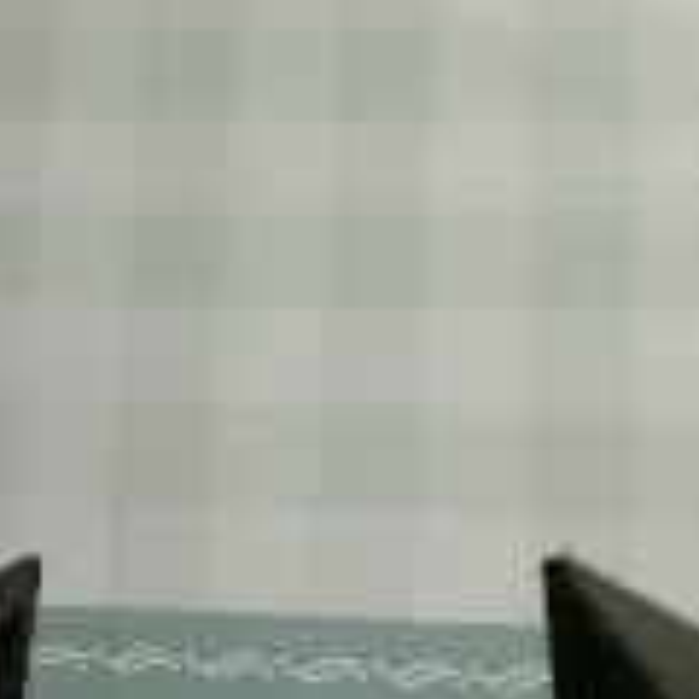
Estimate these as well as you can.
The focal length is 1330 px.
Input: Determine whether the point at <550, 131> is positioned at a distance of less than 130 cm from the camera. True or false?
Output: true
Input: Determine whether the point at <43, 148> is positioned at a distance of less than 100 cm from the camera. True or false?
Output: true
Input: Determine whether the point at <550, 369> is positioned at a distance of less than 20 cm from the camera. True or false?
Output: false
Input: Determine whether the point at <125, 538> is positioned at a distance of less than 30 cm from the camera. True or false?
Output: false
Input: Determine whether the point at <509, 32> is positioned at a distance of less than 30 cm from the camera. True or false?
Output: false
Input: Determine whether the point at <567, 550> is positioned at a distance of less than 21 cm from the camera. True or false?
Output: false
